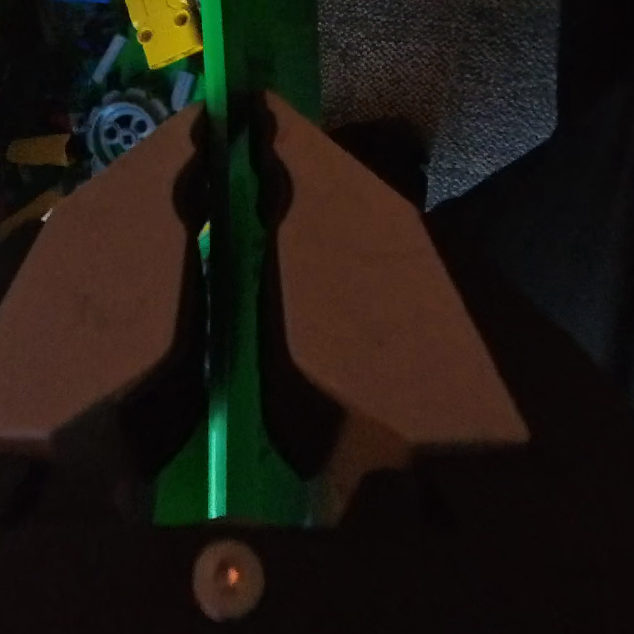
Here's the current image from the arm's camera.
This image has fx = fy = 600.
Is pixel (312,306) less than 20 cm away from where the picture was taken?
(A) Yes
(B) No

A

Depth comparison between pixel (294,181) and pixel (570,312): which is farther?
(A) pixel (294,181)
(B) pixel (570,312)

B

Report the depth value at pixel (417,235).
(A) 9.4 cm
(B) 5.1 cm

A

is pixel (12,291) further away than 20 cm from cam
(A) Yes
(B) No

B

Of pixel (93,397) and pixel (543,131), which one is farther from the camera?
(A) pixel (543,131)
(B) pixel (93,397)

A

